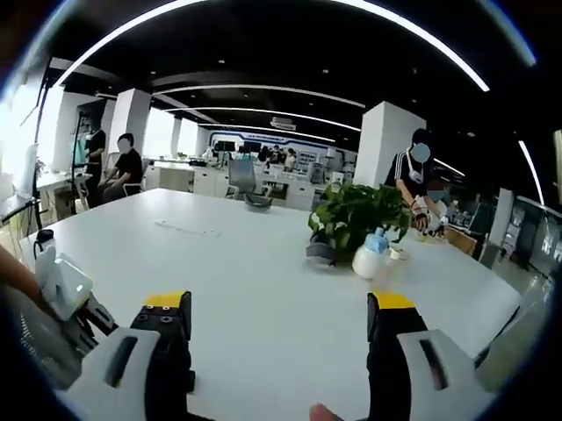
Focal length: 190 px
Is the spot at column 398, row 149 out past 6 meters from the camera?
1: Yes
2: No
2
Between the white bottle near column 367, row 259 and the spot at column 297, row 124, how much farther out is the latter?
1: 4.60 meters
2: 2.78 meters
1
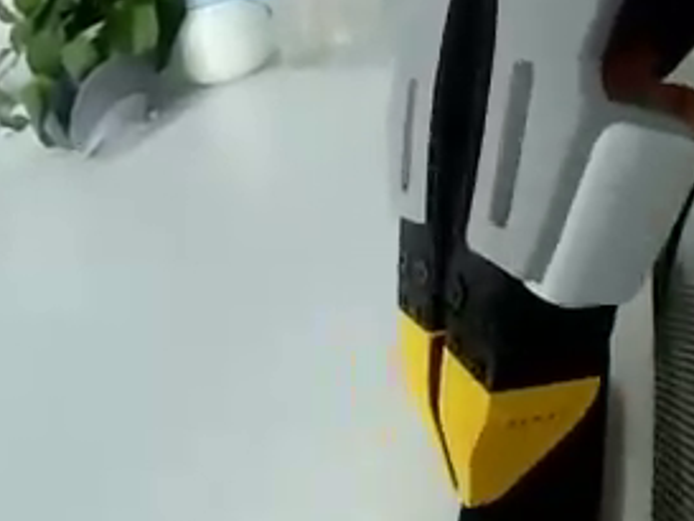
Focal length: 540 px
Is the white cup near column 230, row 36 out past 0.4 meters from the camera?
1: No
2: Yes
2
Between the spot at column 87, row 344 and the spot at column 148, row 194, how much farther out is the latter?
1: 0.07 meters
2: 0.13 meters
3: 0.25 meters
2
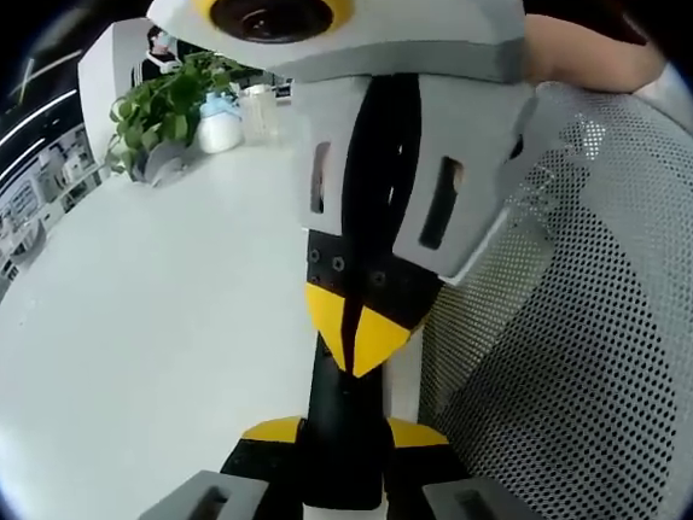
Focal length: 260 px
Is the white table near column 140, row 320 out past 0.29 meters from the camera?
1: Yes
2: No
2
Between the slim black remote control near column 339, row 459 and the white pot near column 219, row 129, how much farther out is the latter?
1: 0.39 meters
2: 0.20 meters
1
